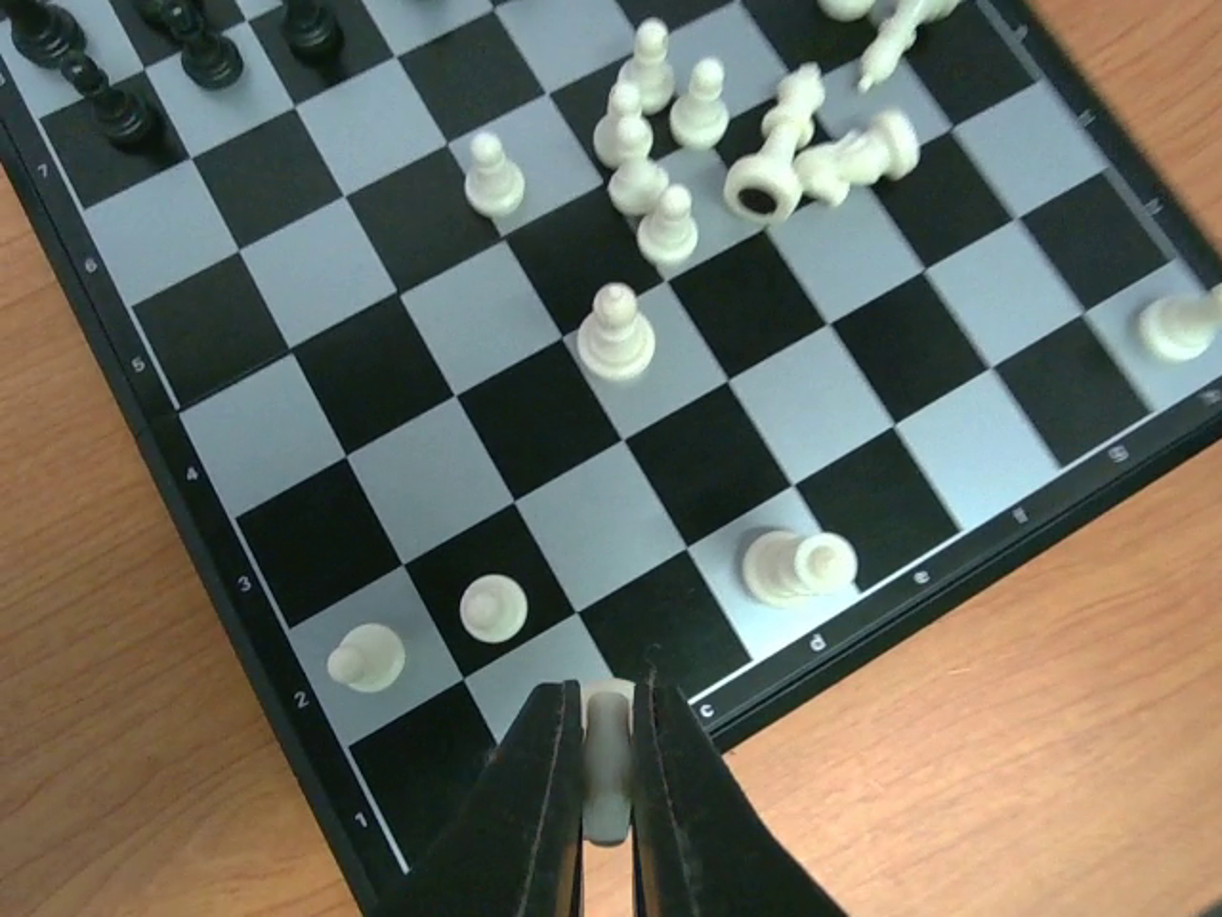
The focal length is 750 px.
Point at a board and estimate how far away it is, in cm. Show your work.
Pixel: (905, 371)
Endpoints: (159, 483), (1062, 54)
Size in pixels = √((1062 - 159)² + (483 - 54)²) = 1000 px
True size ≈ 27.6 cm
Depth = focal length · true size / size in pixels = 750 · 27.6 / 1000 = 20.7 cm
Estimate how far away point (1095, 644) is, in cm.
20.1
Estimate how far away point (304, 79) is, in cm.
20.8
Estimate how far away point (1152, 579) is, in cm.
20.4
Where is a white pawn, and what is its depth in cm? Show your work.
Pixel: (697, 113)
Endpoints: (694, 67), (702, 150)
Size in pixels = √((702 - 694)² + (150 - 67)²) = 83 px
True size ≈ 2.2 cm
Depth = focal length · true size / size in pixels = 750 · 2.2 / 83 = 19.9 cm
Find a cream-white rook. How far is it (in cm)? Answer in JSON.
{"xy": [791, 568], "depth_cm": 15.3}
